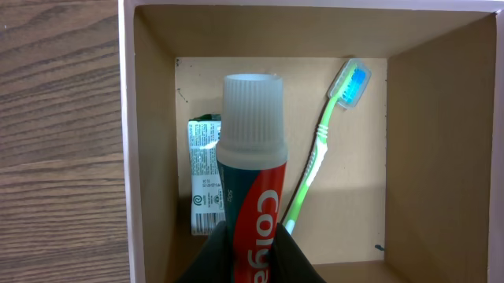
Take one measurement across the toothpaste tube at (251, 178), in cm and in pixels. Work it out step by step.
True span ≈ 1.7 cm
Opposite edges: (220, 178), (283, 178)
Apparent span = 283 − 220 = 63 px
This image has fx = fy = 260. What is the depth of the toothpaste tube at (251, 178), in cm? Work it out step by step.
Depth = focal length × true span / apparent span = 260 × 1.7 / 63 = 7.0 cm
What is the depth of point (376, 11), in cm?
12.6
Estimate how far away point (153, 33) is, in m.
0.15
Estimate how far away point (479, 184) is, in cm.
14.0
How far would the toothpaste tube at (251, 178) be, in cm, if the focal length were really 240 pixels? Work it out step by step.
Depth = focal length × true span / apparent span = 240 × 1.7 / 63 = 6.5 cm
